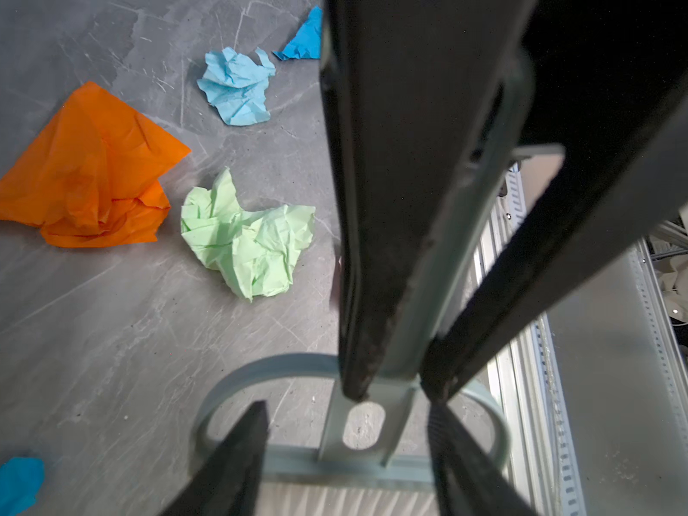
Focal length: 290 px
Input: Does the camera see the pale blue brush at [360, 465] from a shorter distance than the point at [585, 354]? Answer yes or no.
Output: Yes.
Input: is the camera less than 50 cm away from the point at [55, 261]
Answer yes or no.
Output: Yes.
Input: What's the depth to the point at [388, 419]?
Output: 0.086 m.
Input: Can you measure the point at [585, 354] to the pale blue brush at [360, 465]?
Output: 0.482 m.
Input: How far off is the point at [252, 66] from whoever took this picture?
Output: 0.276 m.
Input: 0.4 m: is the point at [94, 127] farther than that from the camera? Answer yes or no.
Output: No.
